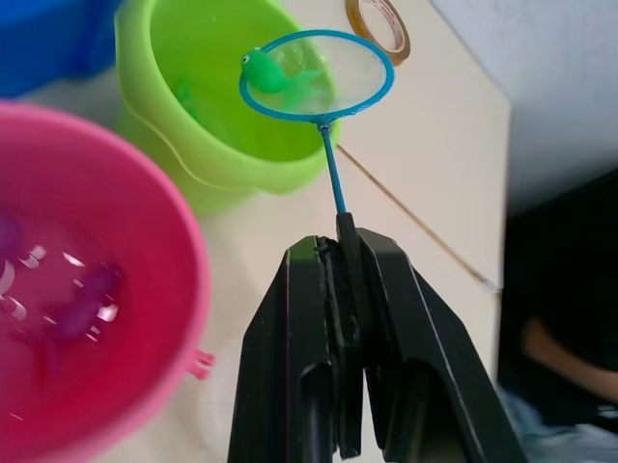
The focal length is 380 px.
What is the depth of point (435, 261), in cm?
36.7
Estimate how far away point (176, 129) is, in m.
0.154
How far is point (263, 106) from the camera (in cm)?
17.4
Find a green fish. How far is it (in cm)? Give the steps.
Position in the image: (265, 74)
Edges: (241, 68), (313, 94)
Apparent size = sqrt((313 - 241)**2 + (94 - 68)**2) = 77 px
Physical size ~ 3.6 cm
Depth = focal length * physical size / apparent size = 380 * 3.6 / 77 = 17.8 cm
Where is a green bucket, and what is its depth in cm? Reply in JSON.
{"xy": [230, 154], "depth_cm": 15.8}
